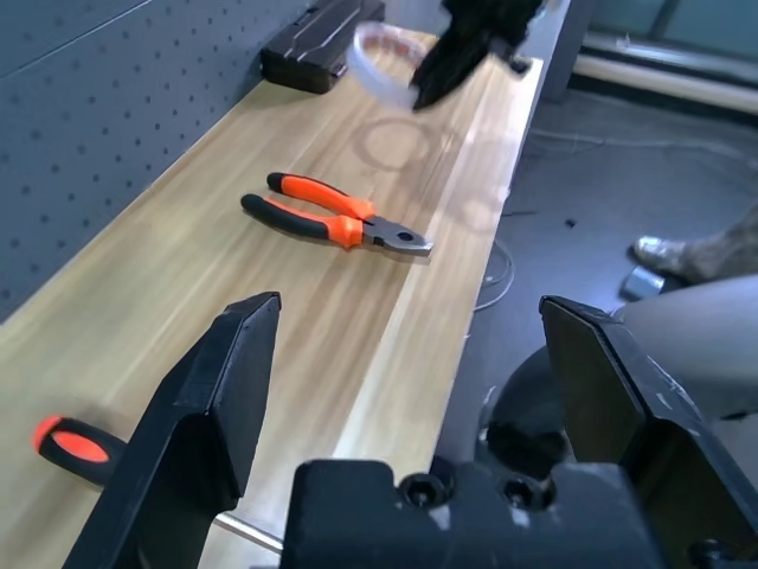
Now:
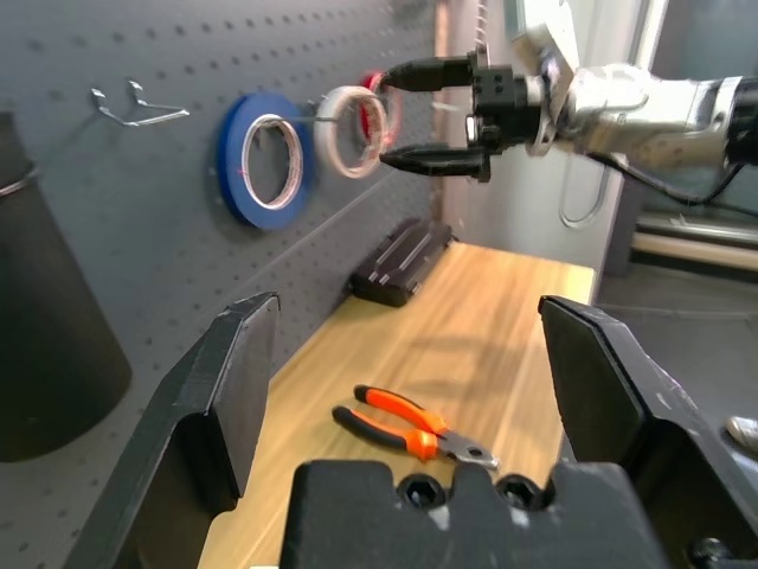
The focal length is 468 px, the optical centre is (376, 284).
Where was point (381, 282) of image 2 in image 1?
[300, 60]
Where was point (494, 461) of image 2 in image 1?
[427, 246]
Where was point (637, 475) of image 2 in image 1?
on the gripper
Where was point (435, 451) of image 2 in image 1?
[360, 237]
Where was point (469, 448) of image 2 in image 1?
[399, 234]
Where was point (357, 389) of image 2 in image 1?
[271, 177]
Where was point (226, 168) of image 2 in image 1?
out of view
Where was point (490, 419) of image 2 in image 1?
[423, 207]
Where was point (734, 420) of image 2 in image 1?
[641, 240]
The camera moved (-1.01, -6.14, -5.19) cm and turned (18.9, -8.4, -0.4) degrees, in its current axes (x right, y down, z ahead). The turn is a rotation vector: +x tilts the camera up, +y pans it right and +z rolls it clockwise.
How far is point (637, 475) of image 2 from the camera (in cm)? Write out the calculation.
In image 1: it moves with the camera, so can't triangulate
Depth by eye ≈ 8.2 cm
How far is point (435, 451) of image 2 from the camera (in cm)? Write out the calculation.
In image 1: (360, 237)
Lens distortion: small
With the camera's turn undone = (360, 237) rotated by (-18.9, 8.4, 0.4) degrees = (430, 394)
Disparity in y = 394 − 451 = -57 px
Pixels from centre = 394 − 284 = 110 px
Depth = (focal length × move down − pixels from centre × move ahead) ÷ disparity = (468 × (-6.14) − 110 × (-5.19)) ÷ (-57) = (-2873.52 − (-570.9)) ÷ (-57) = -2302.62 ÷ (-57) = 40.4 cm
